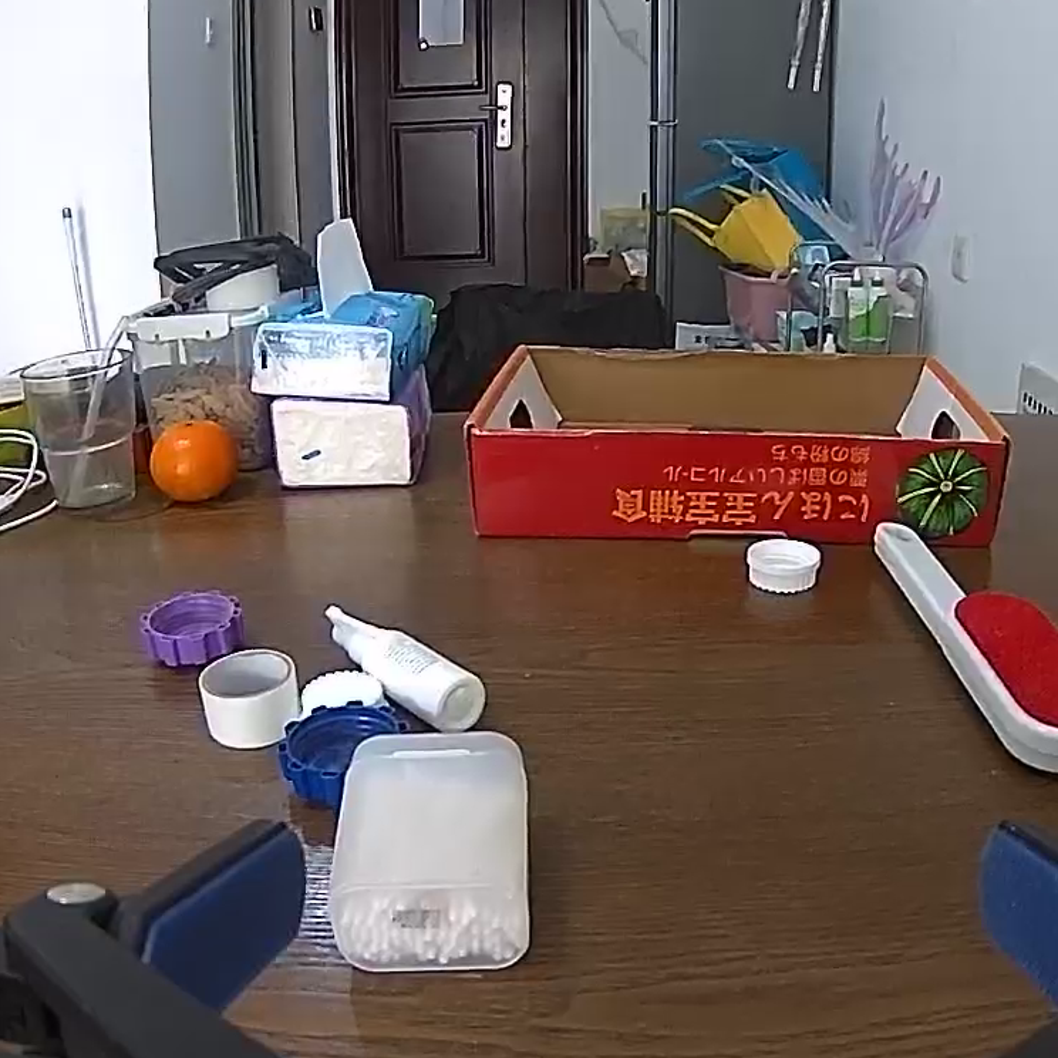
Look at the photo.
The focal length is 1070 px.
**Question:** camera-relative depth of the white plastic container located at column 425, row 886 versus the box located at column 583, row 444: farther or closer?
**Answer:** closer

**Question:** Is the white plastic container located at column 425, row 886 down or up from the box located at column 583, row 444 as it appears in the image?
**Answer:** down

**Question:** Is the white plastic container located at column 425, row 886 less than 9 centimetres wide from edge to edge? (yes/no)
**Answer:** yes

